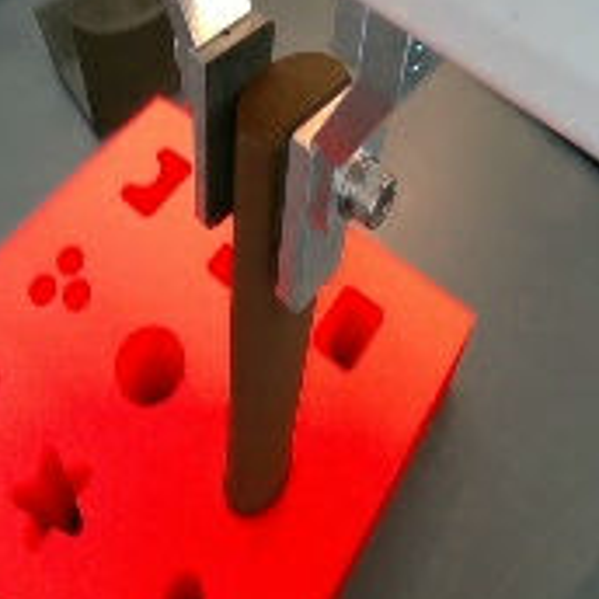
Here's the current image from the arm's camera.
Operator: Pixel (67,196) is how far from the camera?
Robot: 32 cm
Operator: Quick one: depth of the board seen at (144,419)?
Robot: 25 cm
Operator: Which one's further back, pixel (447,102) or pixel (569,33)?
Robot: pixel (447,102)
